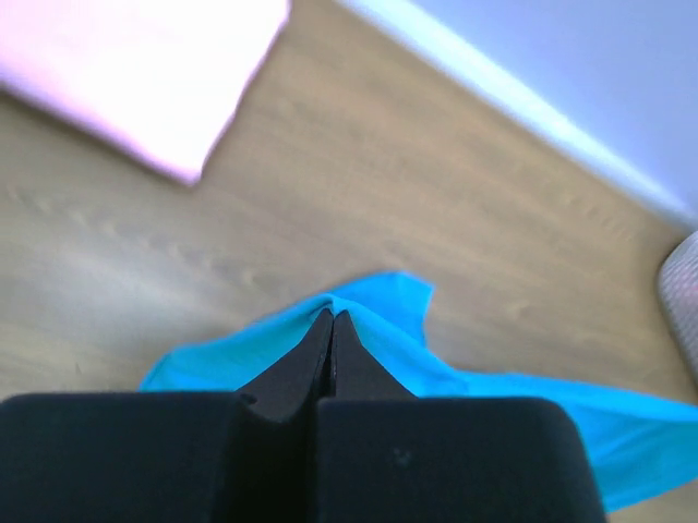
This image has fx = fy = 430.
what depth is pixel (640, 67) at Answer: 46.5 cm
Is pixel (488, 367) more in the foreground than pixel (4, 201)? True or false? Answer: false
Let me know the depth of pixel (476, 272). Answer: 47.0 cm
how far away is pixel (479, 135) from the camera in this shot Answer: 50.0 cm
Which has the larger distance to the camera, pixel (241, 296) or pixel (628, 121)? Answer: pixel (628, 121)
